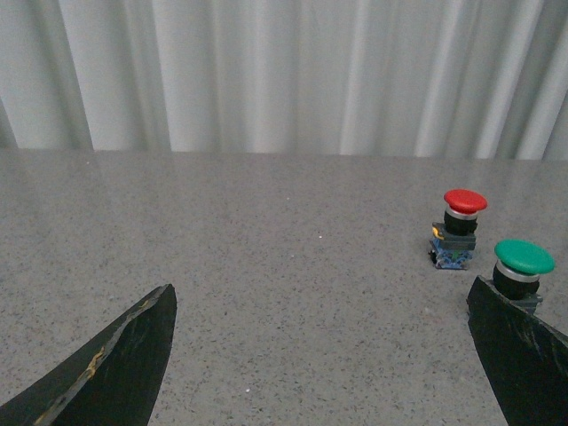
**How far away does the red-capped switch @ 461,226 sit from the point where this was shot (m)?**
~0.339 m

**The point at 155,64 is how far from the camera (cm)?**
~61.2 cm

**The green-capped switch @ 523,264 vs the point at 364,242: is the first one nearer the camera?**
Yes

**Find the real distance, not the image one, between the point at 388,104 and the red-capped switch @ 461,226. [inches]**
~14.5 in

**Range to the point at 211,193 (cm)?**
~51.4 cm

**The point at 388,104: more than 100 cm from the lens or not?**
No

